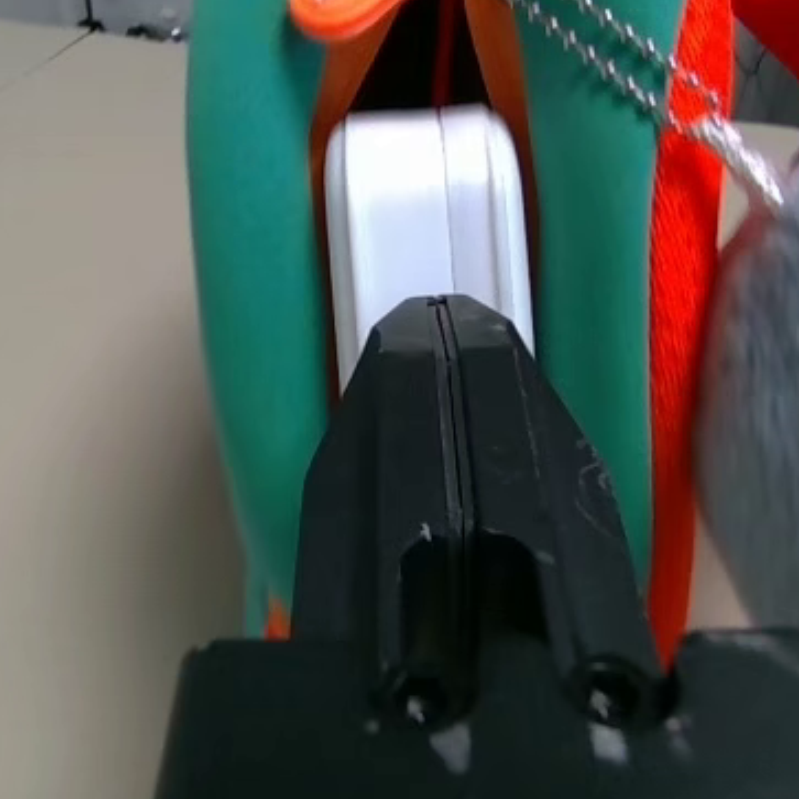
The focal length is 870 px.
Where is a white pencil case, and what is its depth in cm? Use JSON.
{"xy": [419, 212], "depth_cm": 13.5}
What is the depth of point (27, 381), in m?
0.357
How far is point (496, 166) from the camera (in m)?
0.136
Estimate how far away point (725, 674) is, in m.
0.062
